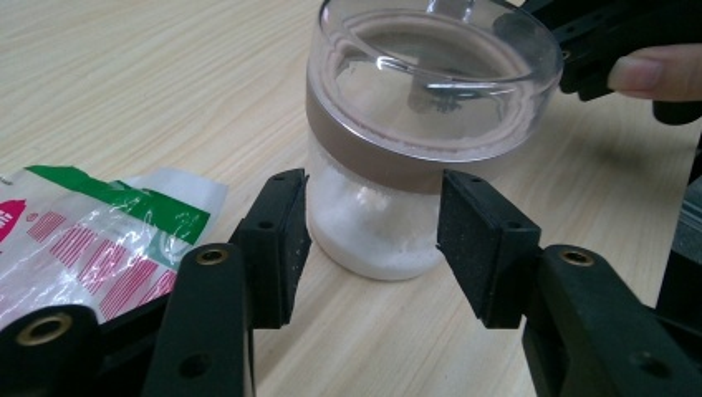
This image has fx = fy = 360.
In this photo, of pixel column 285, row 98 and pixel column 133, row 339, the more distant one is pixel column 285, row 98.
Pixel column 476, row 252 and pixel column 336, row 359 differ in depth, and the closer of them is pixel column 476, row 252.
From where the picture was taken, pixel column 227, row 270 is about 6.8 centimetres away.
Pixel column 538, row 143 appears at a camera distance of 24.1 centimetres.
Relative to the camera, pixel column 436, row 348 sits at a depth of 16.1 centimetres.
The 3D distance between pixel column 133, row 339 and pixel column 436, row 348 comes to 13.0 centimetres.
